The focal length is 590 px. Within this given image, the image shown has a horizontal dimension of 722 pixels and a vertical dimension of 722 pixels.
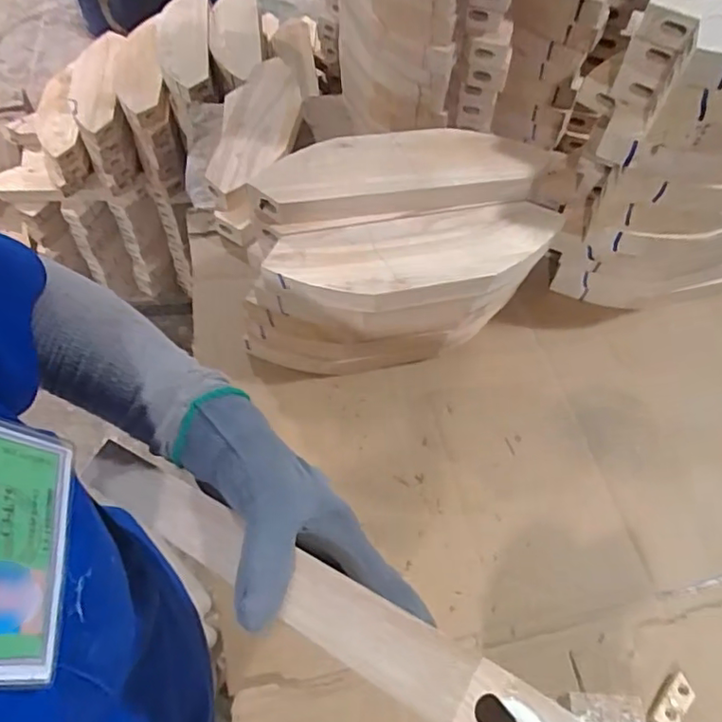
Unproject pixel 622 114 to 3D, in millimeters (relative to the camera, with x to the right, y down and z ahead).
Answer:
(275, -259, 623)

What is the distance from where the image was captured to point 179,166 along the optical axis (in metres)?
1.273

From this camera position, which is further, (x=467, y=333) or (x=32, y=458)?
(x=467, y=333)

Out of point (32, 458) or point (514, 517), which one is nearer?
point (32, 458)

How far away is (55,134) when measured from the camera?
4.176 ft

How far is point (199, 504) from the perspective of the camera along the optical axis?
32.4cm

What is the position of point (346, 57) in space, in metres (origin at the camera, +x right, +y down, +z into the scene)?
(-0.023, -0.477, 0.932)

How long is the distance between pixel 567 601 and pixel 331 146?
0.543 meters

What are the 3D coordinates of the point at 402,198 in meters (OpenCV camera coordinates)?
(0.045, -0.177, 0.645)

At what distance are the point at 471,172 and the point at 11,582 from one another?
58.2 centimetres

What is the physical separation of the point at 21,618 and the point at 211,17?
1.273 metres

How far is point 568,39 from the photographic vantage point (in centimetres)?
79.5

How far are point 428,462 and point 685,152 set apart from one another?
41.5 centimetres

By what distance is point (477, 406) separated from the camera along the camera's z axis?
70.5 centimetres

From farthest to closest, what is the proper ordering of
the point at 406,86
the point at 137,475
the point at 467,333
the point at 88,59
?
the point at 88,59 → the point at 406,86 → the point at 467,333 → the point at 137,475

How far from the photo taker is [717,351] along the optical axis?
74.2 centimetres

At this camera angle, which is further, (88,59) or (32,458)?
(88,59)

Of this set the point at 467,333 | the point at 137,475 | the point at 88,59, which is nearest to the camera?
the point at 137,475

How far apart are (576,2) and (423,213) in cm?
37.2

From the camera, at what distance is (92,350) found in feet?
1.196

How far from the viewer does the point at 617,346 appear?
2.469ft

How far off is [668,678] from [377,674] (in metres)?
0.448

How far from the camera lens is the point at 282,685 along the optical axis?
1.784 feet
